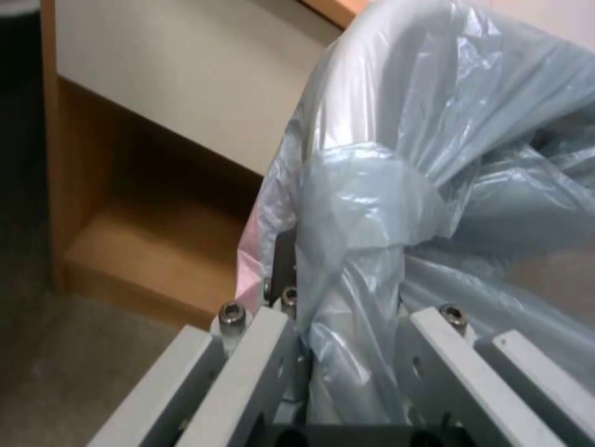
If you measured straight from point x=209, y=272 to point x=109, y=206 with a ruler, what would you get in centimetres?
My estimate is 19.5 cm.

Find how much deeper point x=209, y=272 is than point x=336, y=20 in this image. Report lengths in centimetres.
Estimated 28.1 cm.

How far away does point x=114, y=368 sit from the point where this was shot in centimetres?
About 46.3 cm from the camera.

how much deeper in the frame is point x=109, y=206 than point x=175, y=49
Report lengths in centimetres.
Around 24.7 cm deeper.

